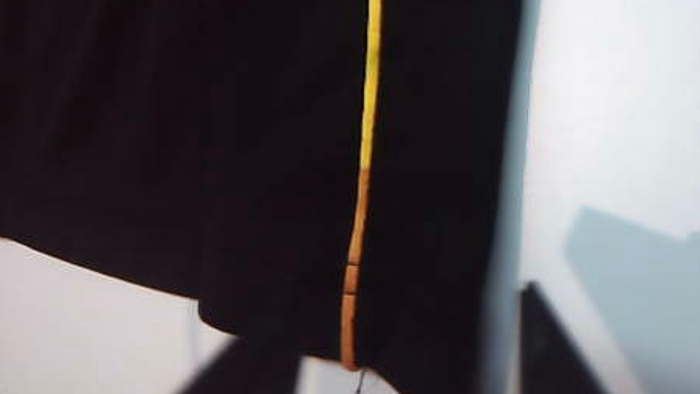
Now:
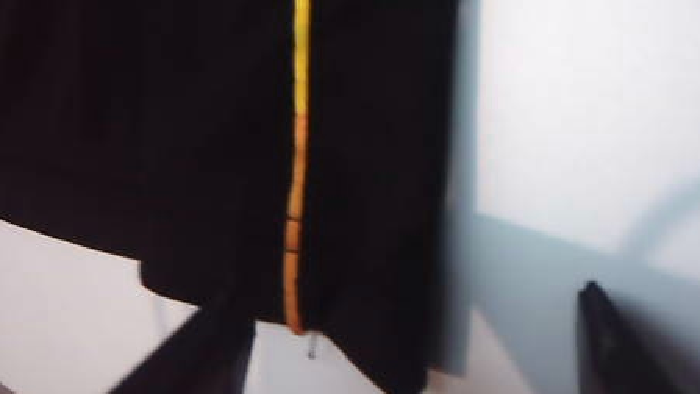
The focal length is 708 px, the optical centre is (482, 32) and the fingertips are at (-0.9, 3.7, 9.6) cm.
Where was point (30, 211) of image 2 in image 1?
[80, 250]
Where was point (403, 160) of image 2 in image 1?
[455, 214]
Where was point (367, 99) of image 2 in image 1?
[425, 158]
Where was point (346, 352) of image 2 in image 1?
[396, 388]
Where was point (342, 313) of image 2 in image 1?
[393, 351]
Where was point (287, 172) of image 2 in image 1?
[350, 221]
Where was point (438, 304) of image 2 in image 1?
[478, 345]
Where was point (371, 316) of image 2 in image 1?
[421, 352]
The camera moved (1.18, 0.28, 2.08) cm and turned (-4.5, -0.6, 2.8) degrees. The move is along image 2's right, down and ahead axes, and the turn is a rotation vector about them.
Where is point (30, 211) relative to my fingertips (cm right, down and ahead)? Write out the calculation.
In image 1: (80, 250)
Lens distortion: small
Corrected for the turn = (80, 250) rotated by (4.5, 0.6, -2.8) degrees = (108, 208)
Parallax in x = 108 - 30 = 78 px
Pixels from centre = 108 - 482 = -374 px
Depth = (focal length * move right - pixels from centre * move ahead) / parallax = (708 * 1.18 - (-374) * 2.08) / 78 = (835.44 - (-777.92)) / 78 = 1613.36 / 78 = 20.7 cm
Right of the camera = (x - centre x) * depth / focal length = (30 - 482) * 20.7 / 708 = -13.2 cm
Down from the camera = (y - centre y) * depth / focal length = (211 - 32) * 20.7 / 708 = 5.2 cm
Offset = (right, down, depth) - fingertips = (-13.2, 5.2, 20.7) - (-0.9, 3.7, 9.6) = (-12.3, 1.5, 11.1) cm
Is that point where the fingertips would close? no
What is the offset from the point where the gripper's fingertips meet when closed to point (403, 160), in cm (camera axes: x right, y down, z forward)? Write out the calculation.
In image 1: (455, 214)
Lens distortion: small
Corrected for the turn = (455, 214) rotated by (4.5, 0.6, -2.8) degrees = (470, 157)
Parallax in x = 470 - 403 = 67 px
Pixels from centre = 470 - 482 = -12 px
Depth = (focal length * move right - pixels from centre * move ahead) / parallax = (708 * 1.18 - (-12) * 2.08) / 67 = (835.44 - (-24.96)) / 67 = 860.4 / 67 = 12.8 cm
Right of the camera = (x - centre x) * depth / focal length = (403 - 482) * 12.8 / 708 = -1.4 cm
Down from the camera = (y - centre y) * depth / focal length = (160 - 32) * 12.8 / 708 = 2.3 cm
Offset = (right, down, depth) - fingertips = (-1.4, 2.3, 12.8) - (-0.9, 3.7, 9.6) = (-0.5, -1.4, 3.2) cm
Is that point where the fingertips would close? no
